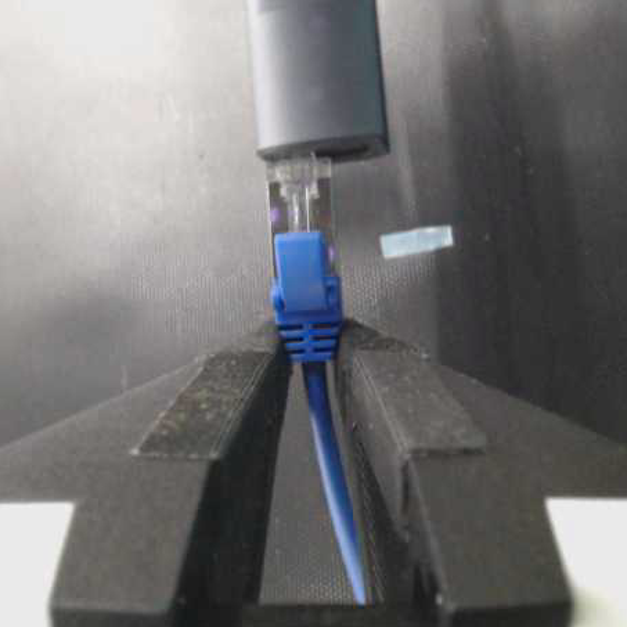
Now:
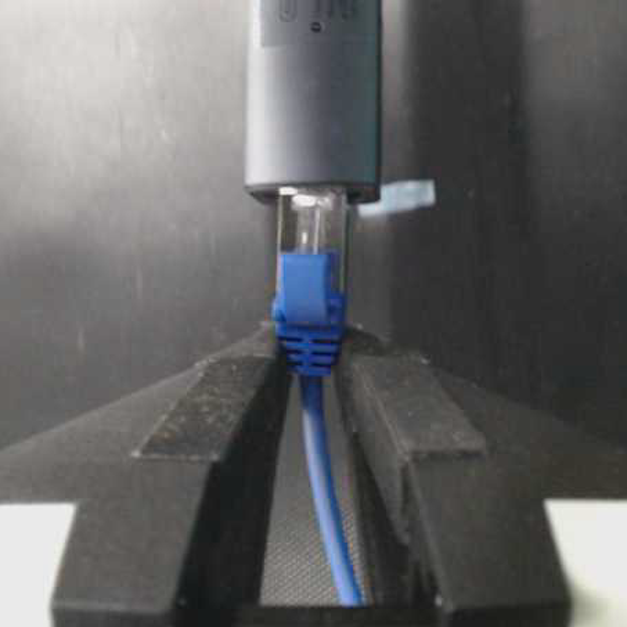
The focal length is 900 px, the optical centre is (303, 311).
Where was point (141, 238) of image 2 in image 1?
[181, 285]
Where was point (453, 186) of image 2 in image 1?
[469, 231]
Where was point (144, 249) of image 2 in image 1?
[183, 295]
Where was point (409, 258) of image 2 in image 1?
[429, 297]
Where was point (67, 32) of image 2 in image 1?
[114, 101]
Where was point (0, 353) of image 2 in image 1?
[49, 393]
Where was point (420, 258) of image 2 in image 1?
[440, 297]
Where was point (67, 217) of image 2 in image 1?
[112, 267]
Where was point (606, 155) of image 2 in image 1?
[613, 198]
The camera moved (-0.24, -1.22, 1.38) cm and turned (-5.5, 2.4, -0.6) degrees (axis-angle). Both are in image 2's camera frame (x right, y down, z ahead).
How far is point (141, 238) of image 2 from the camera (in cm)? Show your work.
Same point in image 1: (181, 285)
Lens distortion: small
With the camera's turn undone = (181, 285) rotated by (5.5, -2.4, 0.6) degrees = (142, 196)
Shift in y = 196 - 238 = -42 px
Pixels from centre = 196 - 311 = -115 px
Depth = (focal length * move down - pixels from centre * move ahead) / shift = (900 * (-1.22) - (-115) * 1.38) / (-42) = (-1098 - (-158.7)) / (-42) = -939.3 / (-42) = 22.4 cm
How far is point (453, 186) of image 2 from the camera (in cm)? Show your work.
Same point in image 1: (469, 231)
Lens distortion: small
With the camera's turn undone = (469, 231) rotated by (5.5, -2.4, 0.6) degrees = (433, 145)
Shift in y = 145 - 186 = -41 px
Pixels from centre = 145 - 311 = -166 px
Depth = (focal length * move down - pixels from centre * move ahead) / shift = (900 * (-1.22) - (-166) * 1.38) / (-41) = (-1098 - (-229.08)) / (-41) = -868.92 / (-41) = 21.2 cm
